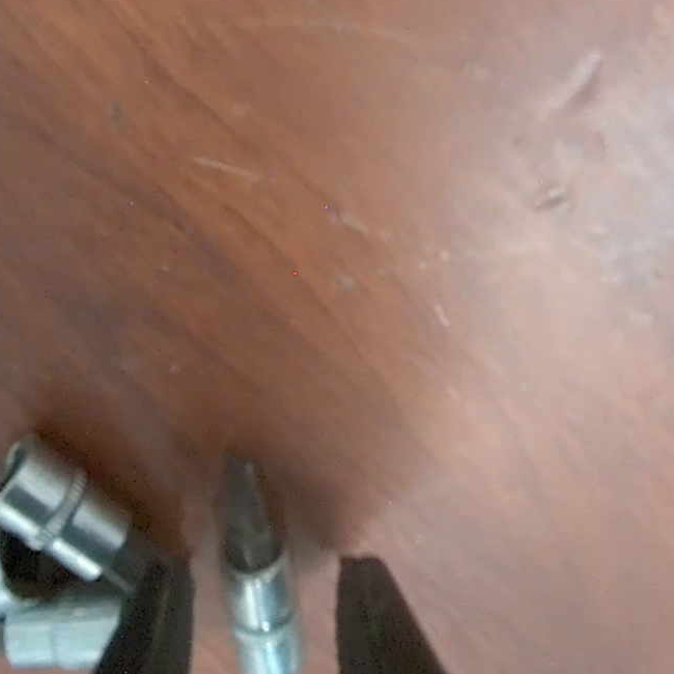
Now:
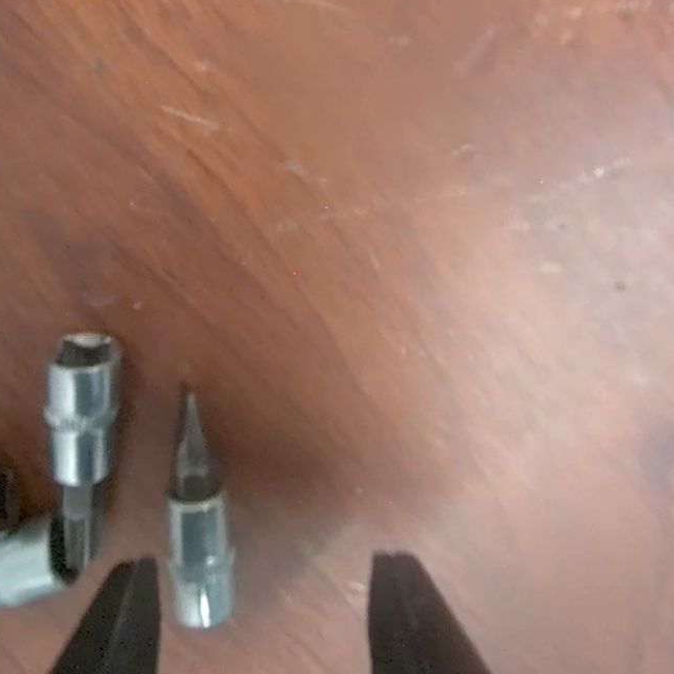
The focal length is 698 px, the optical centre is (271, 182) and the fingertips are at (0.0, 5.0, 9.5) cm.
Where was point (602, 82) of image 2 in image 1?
out of view
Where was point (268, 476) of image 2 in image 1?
[323, 531]
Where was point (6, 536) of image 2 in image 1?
[41, 604]
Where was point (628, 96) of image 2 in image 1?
out of view
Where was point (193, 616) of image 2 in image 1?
out of view
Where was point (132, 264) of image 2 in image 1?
[166, 328]
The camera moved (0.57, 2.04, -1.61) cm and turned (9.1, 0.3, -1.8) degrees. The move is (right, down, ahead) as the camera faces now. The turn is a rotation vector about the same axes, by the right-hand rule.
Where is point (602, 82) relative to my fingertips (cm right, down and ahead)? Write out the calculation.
In image 1: out of view, so can't triangulate
Depth ≈ 9.8 cm
Right of the camera = (x - centre x) * depth / focal length = (602 - 271) * 9.8 / 698 = 4.6 cm
Down from the camera = (y - centre y) * depth / focal length = (82 - 182) * 9.8 / 698 = -1.4 cm
Offset = (right, down, depth) - fingertips = (4.6, -1.4, 9.8) - (0.0, 5.0, 9.5) = (4.6, -6.4, 0.3) cm
If I closed now, would that point be between the fingertips? no
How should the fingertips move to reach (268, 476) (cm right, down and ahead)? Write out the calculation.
In image 1: (323, 531)
Lens distortion: small
Without the rotation = (323, 531) rotated by (-9.1, -0.3, 1.8) degrees = (310, 684)
Shift in y = 684 - 476 = 208 px
Pixels from centre = 684 - 182 = 502 px
Depth = (focal length * move down - pixels from centre * move ahead) / shift = (698 * 2.04 - 502 * (-1.61)) / 208 = (1423.92 - (-808.22)) / 208 = 2232.14 / 208 = 10.7 cm
Right of the camera ≈ 0.0 cm
Down from the camera ≈ 4.2 cm
Offset = (right, down, depth) - fingertips = (0.0, 4.2, 10.7) - (0.0, 5.0, 9.5) = (0.0, -0.8, 1.2) cm
If I closed now, would that point be between the fingertips? maybe
